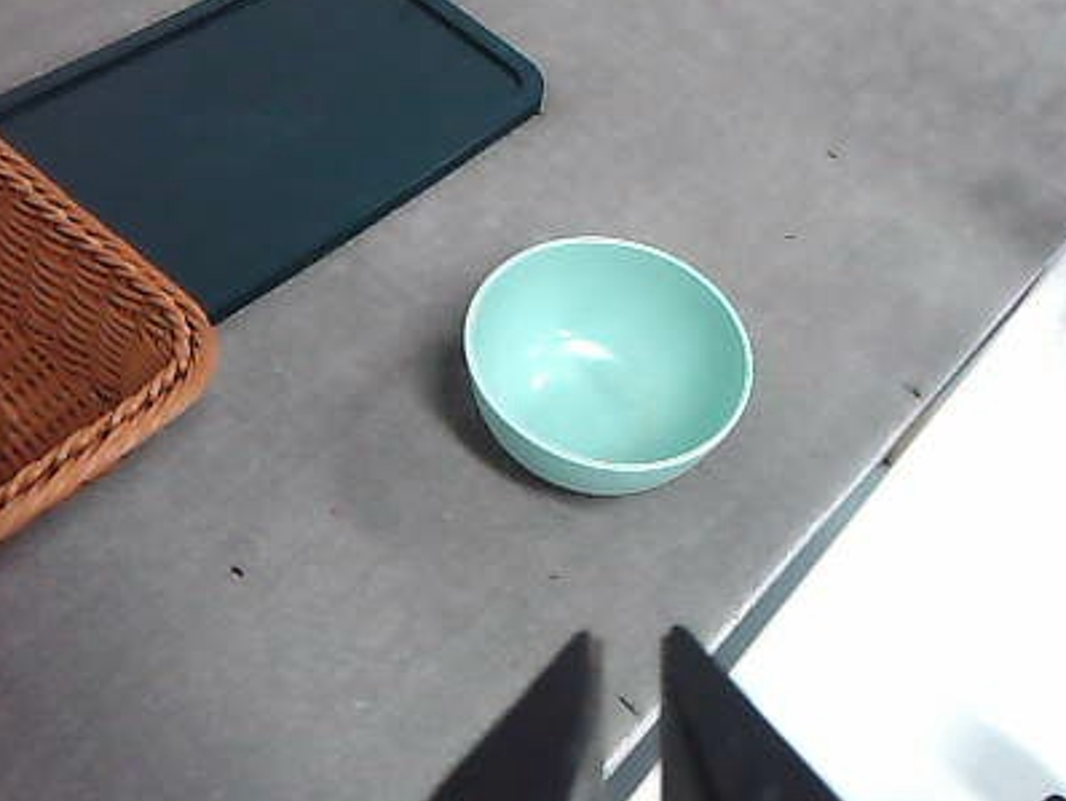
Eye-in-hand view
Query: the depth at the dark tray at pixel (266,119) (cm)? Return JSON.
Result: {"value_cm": 60.4}
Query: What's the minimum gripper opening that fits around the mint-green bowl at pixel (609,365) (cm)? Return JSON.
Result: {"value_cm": 12.3}
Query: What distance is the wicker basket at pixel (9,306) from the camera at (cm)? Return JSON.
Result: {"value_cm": 49.9}
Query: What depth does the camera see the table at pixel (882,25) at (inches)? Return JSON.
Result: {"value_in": 30.0}
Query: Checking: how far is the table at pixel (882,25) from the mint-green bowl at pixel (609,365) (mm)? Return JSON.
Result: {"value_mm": 340}
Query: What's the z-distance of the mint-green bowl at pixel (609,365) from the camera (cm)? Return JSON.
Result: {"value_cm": 55.9}
